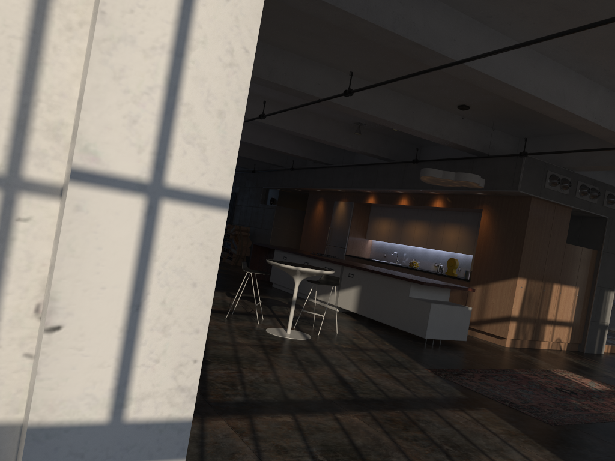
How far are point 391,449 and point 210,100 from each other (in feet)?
9.77

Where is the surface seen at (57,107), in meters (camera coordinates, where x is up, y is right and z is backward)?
(0.34, -0.70, -1.36)

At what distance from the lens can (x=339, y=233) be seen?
14426 mm

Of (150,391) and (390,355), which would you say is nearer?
(150,391)

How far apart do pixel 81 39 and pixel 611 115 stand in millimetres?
7428

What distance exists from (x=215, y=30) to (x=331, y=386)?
4.08 metres

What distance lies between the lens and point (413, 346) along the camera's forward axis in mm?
7949

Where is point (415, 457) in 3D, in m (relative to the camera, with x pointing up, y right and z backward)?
(-1.46, 0.58, -3.60)

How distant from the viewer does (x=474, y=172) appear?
32.8 feet

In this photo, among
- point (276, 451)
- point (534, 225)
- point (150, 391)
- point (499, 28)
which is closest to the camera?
point (150, 391)

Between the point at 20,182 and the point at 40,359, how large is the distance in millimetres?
443

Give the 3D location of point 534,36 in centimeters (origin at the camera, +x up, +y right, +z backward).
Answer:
(229, 227, -592)

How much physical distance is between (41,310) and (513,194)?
9.21 m

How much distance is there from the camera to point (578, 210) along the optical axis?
1020 cm

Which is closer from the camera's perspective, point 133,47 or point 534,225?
point 133,47

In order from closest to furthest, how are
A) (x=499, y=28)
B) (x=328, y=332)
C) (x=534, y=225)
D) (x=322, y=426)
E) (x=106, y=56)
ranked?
(x=106, y=56), (x=322, y=426), (x=499, y=28), (x=328, y=332), (x=534, y=225)

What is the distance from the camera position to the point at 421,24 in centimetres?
539

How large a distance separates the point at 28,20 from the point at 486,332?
960 cm

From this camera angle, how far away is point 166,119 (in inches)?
53.8

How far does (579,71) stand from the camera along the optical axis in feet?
21.9

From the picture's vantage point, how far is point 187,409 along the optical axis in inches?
57.8

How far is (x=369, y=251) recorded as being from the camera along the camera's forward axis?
14513mm

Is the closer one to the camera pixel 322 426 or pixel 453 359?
pixel 322 426
